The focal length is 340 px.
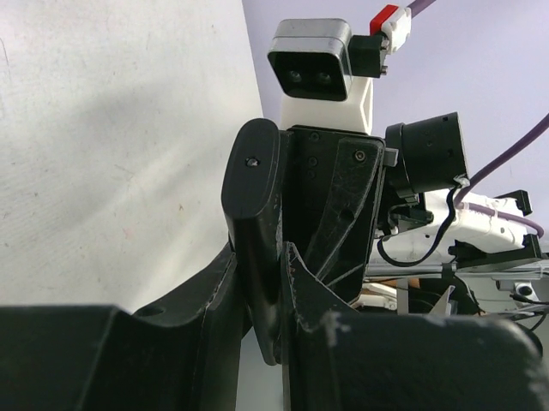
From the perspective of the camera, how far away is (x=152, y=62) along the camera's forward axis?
377mm

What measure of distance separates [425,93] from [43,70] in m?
0.685

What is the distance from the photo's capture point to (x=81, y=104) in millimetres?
279

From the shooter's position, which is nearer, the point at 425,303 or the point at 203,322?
the point at 203,322

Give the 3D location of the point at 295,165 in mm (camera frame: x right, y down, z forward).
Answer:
(14, -27, 208)

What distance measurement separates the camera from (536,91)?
0.655 meters

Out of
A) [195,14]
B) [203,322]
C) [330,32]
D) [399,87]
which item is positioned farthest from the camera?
[399,87]

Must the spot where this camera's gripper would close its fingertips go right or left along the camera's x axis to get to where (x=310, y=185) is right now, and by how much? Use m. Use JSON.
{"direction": "right", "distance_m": 0.028}

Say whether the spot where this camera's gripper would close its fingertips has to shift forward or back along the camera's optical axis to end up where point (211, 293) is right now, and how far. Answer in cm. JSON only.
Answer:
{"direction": "back", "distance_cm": 6.3}

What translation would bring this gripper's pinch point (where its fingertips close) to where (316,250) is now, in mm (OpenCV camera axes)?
(28, 5, 29)

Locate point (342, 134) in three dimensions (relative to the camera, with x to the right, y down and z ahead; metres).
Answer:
(0.040, -0.043, 0.194)

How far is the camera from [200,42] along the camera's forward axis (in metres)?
0.489

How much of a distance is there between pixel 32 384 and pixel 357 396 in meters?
0.029

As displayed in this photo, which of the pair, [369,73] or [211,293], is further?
[369,73]

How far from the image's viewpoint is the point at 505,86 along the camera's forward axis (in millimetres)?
664

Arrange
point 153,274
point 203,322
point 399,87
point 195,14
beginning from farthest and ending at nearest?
1. point 399,87
2. point 195,14
3. point 153,274
4. point 203,322

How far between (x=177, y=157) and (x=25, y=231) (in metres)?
0.211

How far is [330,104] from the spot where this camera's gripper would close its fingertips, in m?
0.101

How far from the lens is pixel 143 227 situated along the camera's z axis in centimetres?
34.7

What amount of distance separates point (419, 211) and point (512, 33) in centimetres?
54.0

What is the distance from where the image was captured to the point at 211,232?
1.608ft

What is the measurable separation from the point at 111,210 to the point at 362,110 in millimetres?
234

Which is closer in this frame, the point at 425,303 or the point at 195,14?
the point at 195,14

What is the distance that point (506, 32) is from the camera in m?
0.623

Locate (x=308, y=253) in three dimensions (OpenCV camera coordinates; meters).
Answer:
(0.019, 0.024, 0.179)

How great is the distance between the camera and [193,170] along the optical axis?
451 millimetres
